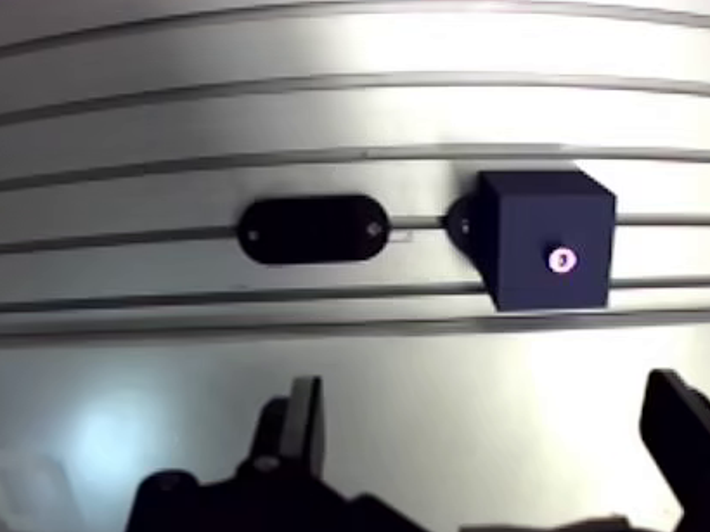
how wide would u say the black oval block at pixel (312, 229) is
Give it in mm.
It measures about 45 mm.
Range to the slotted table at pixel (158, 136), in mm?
It's roughly 429 mm from the lens.
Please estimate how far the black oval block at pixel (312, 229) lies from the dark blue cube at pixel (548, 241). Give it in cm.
That's roughly 15.5 cm.
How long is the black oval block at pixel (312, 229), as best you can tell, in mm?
close to 105 mm
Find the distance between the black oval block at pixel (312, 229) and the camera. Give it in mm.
Maybe 441 mm.
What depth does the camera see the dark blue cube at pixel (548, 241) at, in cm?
It's about 39.1 cm away.
